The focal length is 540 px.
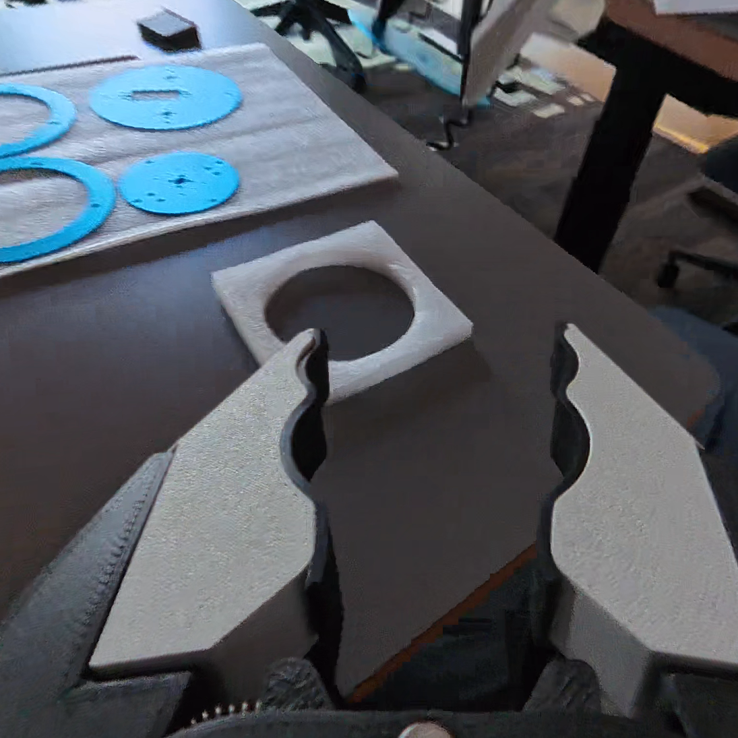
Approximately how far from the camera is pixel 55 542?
0.832 feet

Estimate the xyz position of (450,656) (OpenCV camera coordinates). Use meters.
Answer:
(0.054, 0.181, 0.333)

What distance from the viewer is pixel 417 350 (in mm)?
310

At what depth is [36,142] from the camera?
456 mm

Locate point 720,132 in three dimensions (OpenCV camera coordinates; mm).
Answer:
(1367, -915, 1941)

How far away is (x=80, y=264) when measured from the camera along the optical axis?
371 millimetres

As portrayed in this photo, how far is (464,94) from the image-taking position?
0.245m

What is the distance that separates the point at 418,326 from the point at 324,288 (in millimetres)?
72

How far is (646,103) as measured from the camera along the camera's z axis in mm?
669

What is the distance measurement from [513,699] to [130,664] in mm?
315

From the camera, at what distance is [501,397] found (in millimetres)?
299

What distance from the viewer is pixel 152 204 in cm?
40.7

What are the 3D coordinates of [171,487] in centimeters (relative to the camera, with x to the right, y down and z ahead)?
(-3.0, 1.9, 9.0)

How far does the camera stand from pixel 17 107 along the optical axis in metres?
0.495
